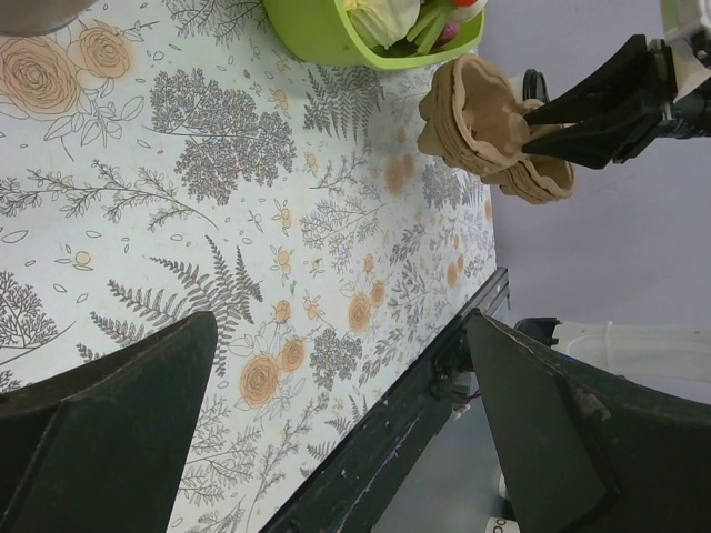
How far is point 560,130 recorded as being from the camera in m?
0.421

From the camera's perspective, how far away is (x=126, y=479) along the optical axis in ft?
0.297

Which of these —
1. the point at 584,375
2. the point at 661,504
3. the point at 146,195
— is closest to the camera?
the point at 661,504

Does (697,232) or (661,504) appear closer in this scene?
(661,504)

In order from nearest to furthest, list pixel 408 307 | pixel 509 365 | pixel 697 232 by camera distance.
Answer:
pixel 509 365 → pixel 408 307 → pixel 697 232

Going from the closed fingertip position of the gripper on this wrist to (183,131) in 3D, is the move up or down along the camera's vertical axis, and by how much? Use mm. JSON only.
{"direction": "up", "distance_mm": 108}

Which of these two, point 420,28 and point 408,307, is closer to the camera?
point 420,28

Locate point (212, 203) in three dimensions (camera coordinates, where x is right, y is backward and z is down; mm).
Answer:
(-93, -301, -46)

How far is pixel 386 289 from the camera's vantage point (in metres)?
0.500

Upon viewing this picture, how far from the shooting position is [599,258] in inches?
31.79

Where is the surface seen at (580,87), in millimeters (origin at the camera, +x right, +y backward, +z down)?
(224, -414, -176)

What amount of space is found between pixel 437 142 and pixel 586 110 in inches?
6.27

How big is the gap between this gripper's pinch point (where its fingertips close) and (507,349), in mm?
55

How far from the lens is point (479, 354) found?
0.141 meters

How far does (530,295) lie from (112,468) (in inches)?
36.18

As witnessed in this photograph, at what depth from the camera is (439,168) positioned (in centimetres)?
62.3

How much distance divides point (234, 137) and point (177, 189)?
65 mm

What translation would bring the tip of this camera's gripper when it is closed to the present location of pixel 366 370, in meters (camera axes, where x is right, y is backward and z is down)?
(0.022, -0.317, 0.089)

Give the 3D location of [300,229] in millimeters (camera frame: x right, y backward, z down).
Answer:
(-40, -376, -35)

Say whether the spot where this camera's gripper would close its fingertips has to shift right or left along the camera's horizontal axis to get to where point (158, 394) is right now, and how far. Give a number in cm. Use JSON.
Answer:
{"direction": "left", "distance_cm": 4.4}

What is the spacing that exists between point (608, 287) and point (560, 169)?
451 millimetres

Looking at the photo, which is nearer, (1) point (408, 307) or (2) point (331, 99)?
(2) point (331, 99)

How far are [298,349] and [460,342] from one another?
1.226 ft

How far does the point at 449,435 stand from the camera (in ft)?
2.209

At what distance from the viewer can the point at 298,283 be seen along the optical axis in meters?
0.375

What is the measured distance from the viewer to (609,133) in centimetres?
39.2

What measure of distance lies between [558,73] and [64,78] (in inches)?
30.05
